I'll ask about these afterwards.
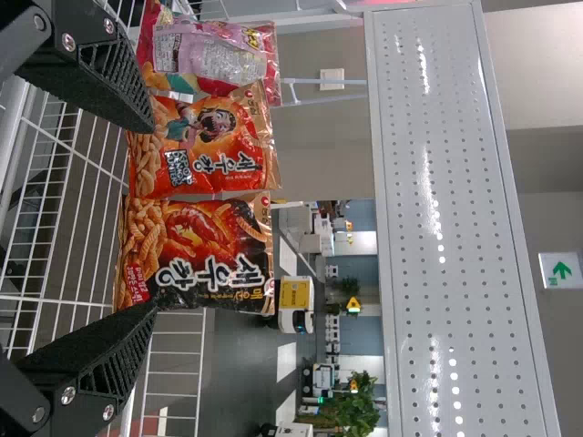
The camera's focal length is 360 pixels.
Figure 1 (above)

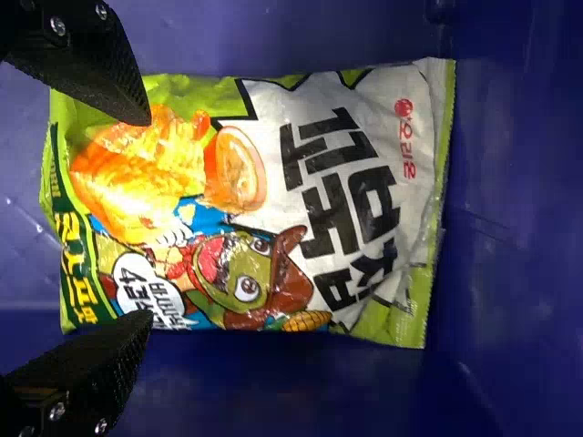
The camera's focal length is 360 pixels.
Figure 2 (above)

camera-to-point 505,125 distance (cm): 16.2
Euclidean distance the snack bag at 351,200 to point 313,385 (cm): 9.8
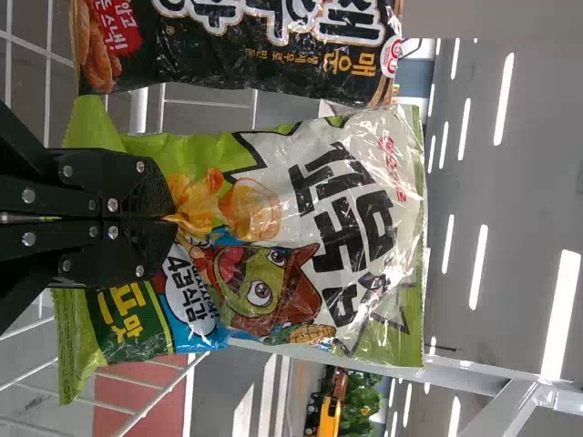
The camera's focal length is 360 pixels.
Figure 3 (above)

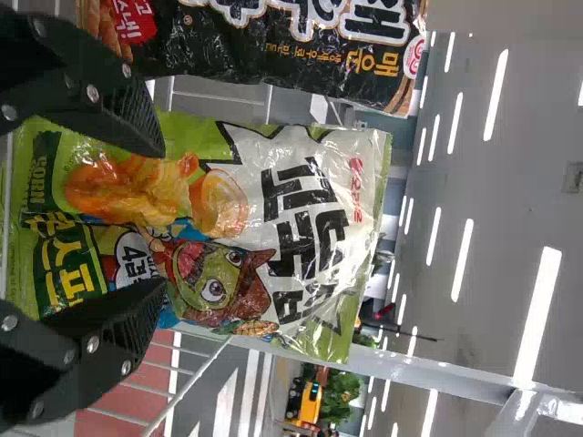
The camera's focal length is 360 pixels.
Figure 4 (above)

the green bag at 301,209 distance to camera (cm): 21.8
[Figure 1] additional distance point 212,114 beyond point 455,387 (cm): 8.0
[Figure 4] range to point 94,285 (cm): 19.9
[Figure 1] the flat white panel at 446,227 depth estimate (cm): 49.1
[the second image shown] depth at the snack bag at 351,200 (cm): 18.7
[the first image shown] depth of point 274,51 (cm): 60.0
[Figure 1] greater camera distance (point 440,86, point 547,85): point 547,85
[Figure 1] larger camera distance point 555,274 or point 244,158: point 555,274
